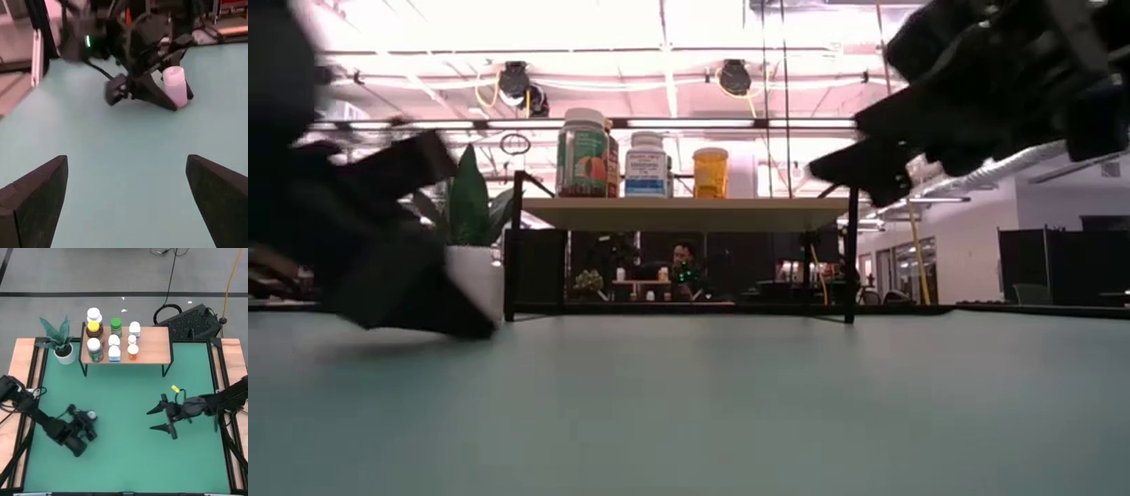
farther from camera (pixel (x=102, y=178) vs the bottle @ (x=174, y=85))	The bottle @ (x=174, y=85)
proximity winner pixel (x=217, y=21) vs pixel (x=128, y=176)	Pixel (x=128, y=176)
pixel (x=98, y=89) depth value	46 cm
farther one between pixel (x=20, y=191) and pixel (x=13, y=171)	Pixel (x=13, y=171)
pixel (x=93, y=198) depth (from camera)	24 cm
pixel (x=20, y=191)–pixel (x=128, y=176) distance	20 cm
